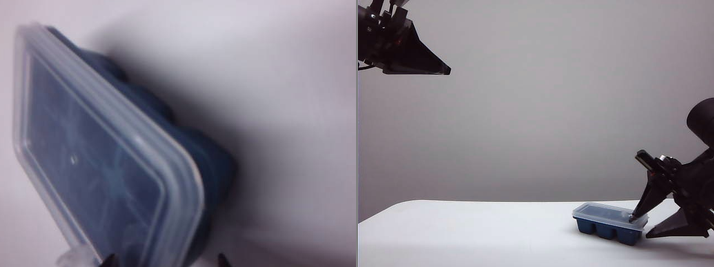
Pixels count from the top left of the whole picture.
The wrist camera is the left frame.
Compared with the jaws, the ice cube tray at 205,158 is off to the right.
